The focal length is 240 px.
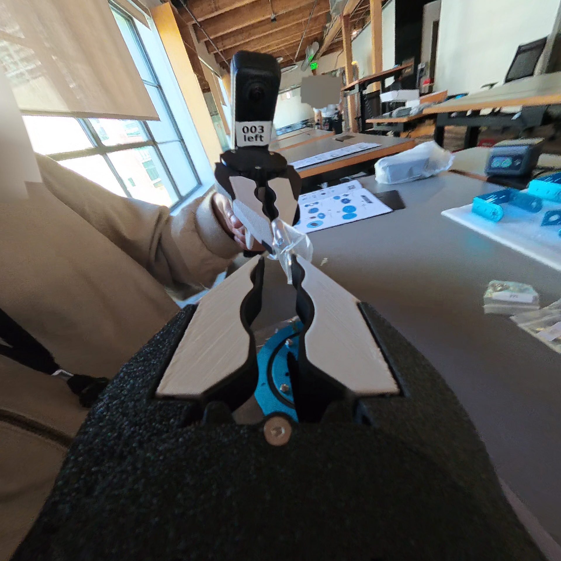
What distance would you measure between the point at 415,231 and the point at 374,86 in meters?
5.359

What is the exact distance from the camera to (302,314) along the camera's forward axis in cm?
10.7

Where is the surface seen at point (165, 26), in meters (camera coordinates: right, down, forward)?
(-1.753, -3.860, 3.580)

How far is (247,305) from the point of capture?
0.096 m

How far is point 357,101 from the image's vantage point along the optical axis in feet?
14.048

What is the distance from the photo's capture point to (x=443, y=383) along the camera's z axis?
2.56 inches

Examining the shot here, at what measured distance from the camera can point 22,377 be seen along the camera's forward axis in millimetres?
210

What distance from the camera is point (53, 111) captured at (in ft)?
5.600

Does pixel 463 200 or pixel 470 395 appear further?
pixel 463 200

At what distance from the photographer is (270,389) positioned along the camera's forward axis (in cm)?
21.3

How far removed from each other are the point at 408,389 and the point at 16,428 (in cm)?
29.2

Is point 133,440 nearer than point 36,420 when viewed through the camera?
Yes

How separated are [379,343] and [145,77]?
512.6 cm

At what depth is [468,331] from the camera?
238 millimetres

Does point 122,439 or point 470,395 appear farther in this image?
point 470,395

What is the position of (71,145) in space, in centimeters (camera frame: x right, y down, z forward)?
(-183.6, -118.8, 207.0)

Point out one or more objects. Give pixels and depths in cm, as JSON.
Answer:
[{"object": "printed sheet", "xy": [340, 206], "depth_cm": 60.4}, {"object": "bag", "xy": [291, 247], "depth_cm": 15.2}]

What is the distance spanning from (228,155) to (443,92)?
3428 millimetres
